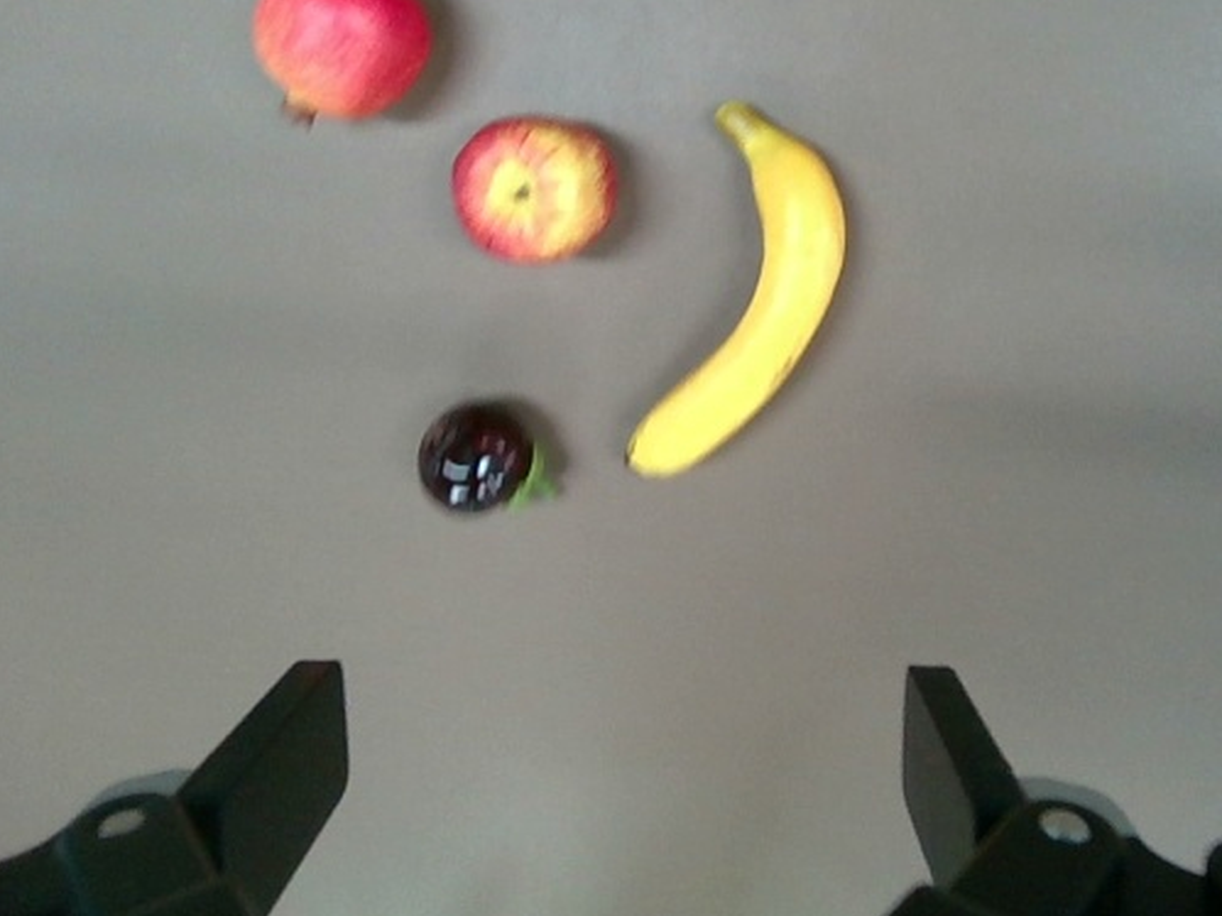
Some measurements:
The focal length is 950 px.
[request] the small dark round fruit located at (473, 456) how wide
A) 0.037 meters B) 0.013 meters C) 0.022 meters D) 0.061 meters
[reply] D
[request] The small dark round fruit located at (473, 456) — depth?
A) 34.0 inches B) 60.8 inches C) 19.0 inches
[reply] C
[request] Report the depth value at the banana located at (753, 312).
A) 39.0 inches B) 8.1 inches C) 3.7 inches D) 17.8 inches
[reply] D
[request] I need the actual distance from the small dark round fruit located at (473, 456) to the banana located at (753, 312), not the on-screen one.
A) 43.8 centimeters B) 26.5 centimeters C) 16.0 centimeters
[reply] C
